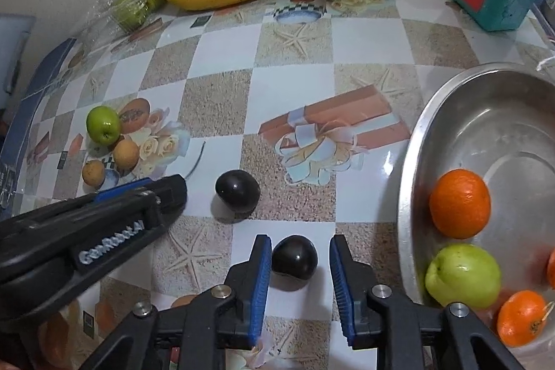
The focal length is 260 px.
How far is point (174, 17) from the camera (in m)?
0.268
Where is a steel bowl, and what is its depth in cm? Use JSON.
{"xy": [499, 121], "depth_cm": 15.3}
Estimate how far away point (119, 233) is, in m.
0.076
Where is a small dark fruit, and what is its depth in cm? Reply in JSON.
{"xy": [295, 258], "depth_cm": 13.4}
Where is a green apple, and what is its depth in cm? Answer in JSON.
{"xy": [463, 273], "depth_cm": 10.2}
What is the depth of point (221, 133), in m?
0.191
